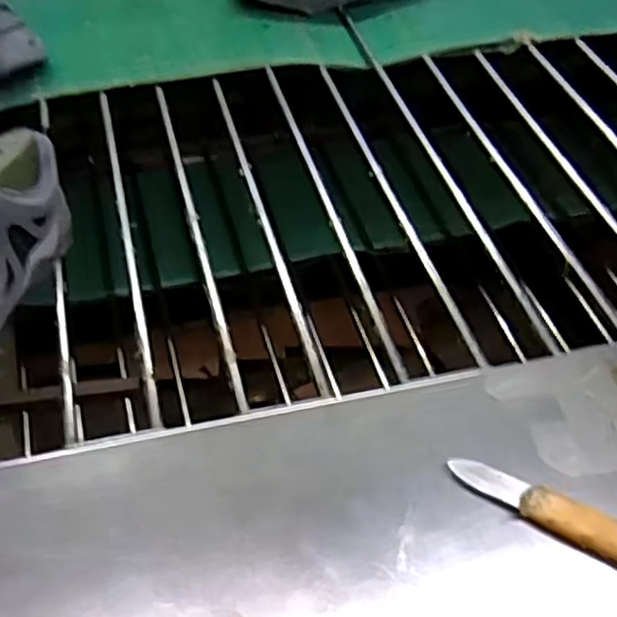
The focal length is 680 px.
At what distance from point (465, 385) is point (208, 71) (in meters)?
0.54

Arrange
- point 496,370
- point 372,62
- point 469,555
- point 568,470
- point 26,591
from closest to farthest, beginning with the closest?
point 26,591
point 469,555
point 568,470
point 496,370
point 372,62

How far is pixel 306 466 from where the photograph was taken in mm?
479

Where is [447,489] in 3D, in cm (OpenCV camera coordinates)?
(9.6, 12.8, 48.2)

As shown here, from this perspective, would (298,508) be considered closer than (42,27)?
Yes

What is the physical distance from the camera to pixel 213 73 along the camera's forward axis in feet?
2.88

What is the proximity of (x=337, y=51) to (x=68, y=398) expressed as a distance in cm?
60.2

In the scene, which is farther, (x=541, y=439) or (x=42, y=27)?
(x=42, y=27)

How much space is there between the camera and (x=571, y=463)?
510 mm

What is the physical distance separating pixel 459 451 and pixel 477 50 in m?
0.62

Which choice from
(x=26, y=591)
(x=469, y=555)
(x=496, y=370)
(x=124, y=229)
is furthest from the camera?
(x=124, y=229)

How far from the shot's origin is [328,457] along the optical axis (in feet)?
1.60

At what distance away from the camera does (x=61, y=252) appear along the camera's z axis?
24.79 inches

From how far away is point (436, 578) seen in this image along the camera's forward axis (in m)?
0.44

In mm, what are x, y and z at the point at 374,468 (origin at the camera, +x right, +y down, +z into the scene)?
(46, 116, 489)

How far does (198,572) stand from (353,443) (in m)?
0.15

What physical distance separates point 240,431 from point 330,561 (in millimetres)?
110

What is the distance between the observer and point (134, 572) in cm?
42.5

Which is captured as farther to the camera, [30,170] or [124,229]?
[124,229]

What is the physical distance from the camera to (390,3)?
40.30 inches

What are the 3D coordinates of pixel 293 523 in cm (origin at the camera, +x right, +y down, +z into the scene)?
(-1.0, 14.7, 45.3)

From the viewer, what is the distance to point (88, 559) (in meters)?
0.43

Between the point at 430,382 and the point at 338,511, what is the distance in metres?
0.15
